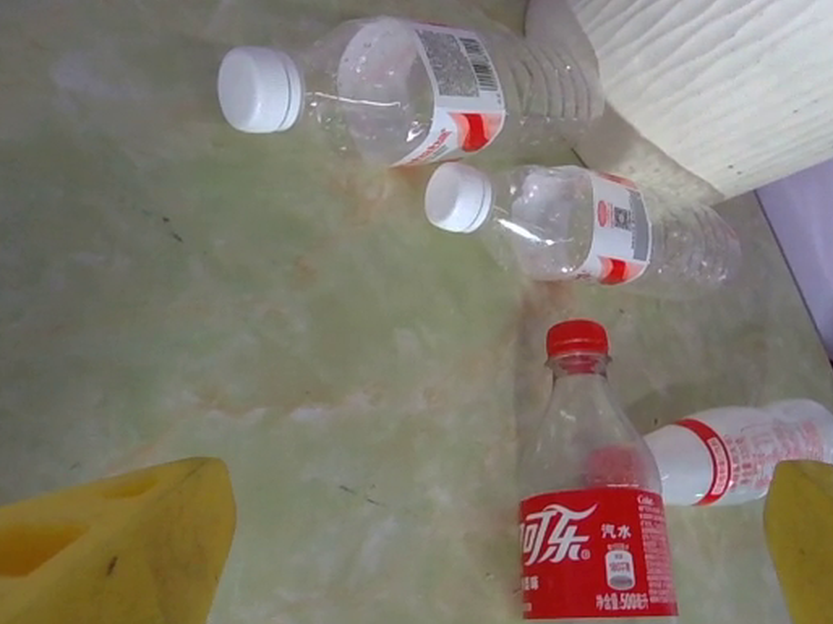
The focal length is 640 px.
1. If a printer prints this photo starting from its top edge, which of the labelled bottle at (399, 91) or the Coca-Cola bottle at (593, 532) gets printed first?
the labelled bottle
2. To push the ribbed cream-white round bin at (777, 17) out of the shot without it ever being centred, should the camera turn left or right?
left
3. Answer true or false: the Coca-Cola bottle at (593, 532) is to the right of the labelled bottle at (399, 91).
true
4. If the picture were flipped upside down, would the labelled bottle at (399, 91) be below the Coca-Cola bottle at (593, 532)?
yes
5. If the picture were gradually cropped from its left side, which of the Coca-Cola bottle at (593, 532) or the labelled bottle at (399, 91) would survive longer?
the Coca-Cola bottle
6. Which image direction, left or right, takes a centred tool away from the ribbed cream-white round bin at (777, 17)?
left
